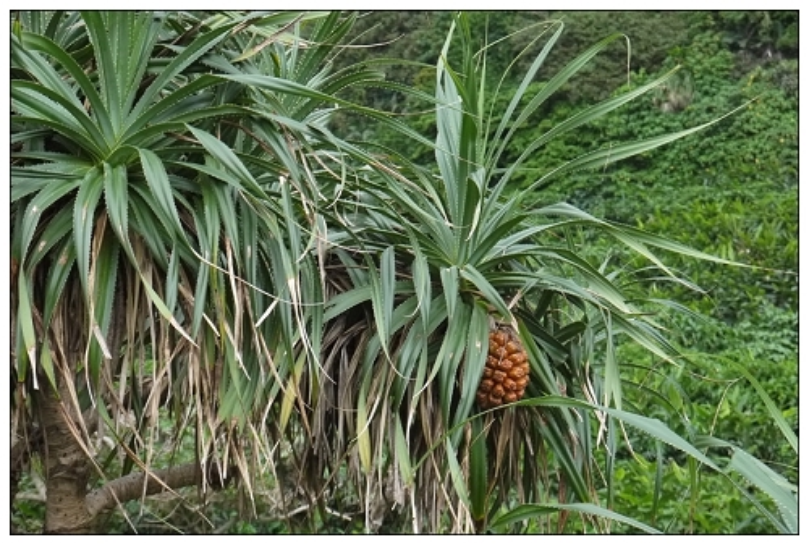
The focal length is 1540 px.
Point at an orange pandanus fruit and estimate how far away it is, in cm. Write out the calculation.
Pixel: (504, 369)
Edges: (497, 406), (510, 329)
Size in pixels = √((510 − 497)² + (406 − 329)²) = 78 px
Actual size ≈ 18.8 cm
Depth = focal length × actual size ÷ size in pixels = 1540 × 18.8 ÷ 78 = 371.2 cm
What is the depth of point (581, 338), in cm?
390.0
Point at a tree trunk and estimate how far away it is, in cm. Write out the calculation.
Pixel: (63, 466)
Edges: (46, 380), (72, 532)
Size in pixels = √((72 − 46)² + (532 − 380)²) = 154 px
Actual size ≈ 38.9 cm
Depth = focal length × actual size ÷ size in pixels = 1540 × 38.9 ÷ 154 = 389.0 cm
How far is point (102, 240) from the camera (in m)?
3.37
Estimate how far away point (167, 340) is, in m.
3.42
